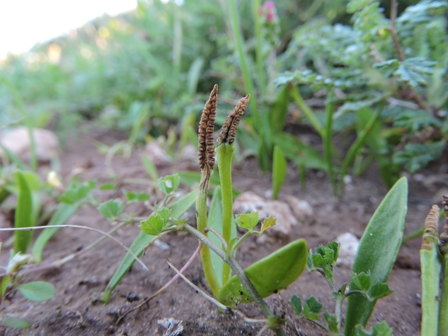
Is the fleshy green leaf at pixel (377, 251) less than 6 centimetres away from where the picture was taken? no
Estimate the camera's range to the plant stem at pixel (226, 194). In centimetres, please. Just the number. 11
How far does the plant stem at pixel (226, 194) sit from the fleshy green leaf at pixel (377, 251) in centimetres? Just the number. 4
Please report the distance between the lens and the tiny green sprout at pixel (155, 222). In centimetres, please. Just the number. 10
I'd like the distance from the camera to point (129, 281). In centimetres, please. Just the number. 14
